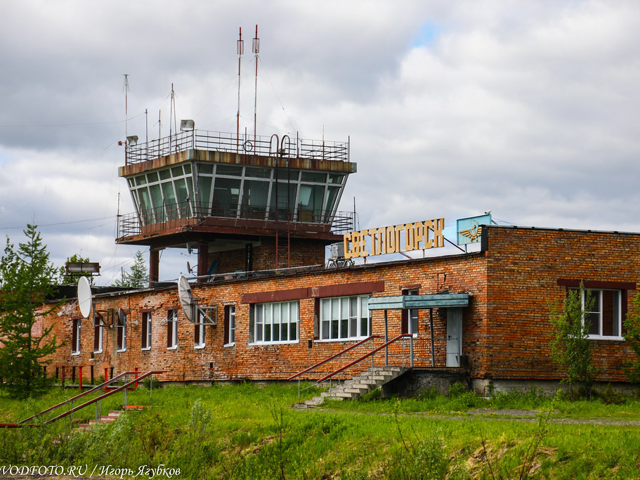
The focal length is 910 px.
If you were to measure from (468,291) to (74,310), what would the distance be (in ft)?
96.8

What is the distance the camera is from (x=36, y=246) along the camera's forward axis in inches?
1570

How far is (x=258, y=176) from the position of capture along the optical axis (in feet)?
171

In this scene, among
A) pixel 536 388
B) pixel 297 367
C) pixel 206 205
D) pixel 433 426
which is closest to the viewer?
pixel 433 426

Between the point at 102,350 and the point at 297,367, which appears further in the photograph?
the point at 102,350

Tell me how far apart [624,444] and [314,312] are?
65.5 feet

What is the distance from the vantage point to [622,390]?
2918 cm

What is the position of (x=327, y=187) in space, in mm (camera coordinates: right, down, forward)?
(458, -3076, 53749)

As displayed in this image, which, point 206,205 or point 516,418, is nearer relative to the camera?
point 516,418

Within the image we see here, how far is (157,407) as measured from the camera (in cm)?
3168

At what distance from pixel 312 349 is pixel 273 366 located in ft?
7.85

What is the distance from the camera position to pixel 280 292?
1478 inches

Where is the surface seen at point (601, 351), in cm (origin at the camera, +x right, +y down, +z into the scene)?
(913, 363, 2938)

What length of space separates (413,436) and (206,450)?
233 inches

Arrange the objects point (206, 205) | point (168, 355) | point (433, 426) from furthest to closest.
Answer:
point (206, 205) > point (168, 355) > point (433, 426)

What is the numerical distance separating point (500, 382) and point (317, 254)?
2596cm

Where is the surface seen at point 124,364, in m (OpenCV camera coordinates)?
(-10.10, 6.43, 47.16)

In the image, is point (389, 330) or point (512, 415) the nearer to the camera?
point (512, 415)

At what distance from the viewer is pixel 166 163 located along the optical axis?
52.3 m

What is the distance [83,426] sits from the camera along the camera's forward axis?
30811 millimetres

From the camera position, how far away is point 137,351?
46.1 m

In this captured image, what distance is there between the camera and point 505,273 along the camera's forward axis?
29.1 m

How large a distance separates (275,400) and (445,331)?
6.22 m
